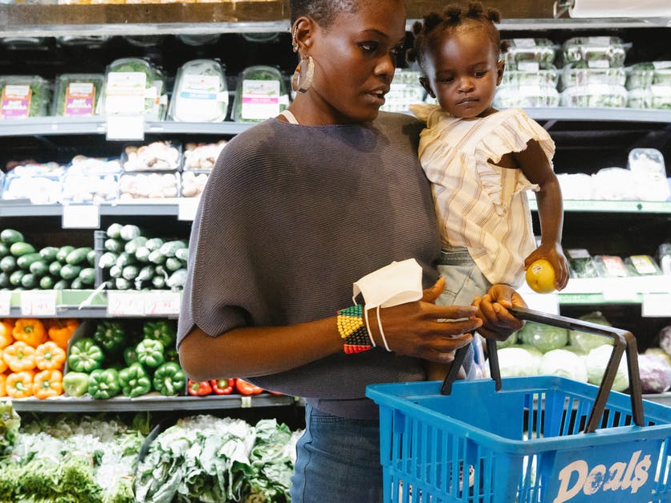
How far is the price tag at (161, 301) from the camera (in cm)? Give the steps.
Edges: (146, 303), (181, 303)
Real size ≈ 16.9 cm
Size in pixels = 181 − 146 = 35 px
Focal length ≈ 620 px
Depth = focal length × real size / size in pixels = 620 × 16.9 / 35 = 299.4 cm
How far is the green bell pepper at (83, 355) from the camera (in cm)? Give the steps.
Edges: (67, 357), (105, 357)
Real size ≈ 19.3 cm
Size in pixels = 105 − 67 = 38 px
Depth = focal length × real size / size in pixels = 620 × 19.3 / 38 = 314.9 cm
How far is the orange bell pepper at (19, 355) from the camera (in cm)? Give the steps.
Edges: (3, 356), (35, 356)
Real size ≈ 17.1 cm
Size in pixels = 35 − 3 = 32 px
Depth = focal length × real size / size in pixels = 620 × 17.1 / 32 = 331.3 cm
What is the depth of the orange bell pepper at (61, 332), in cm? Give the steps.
Edges: (74, 319), (59, 347)
Real size ≈ 17.5 cm
Size in pixels = √((74 − 59)² + (347 − 319)²) = 32 px
Depth = focal length × real size / size in pixels = 620 × 17.5 / 32 = 339.1 cm
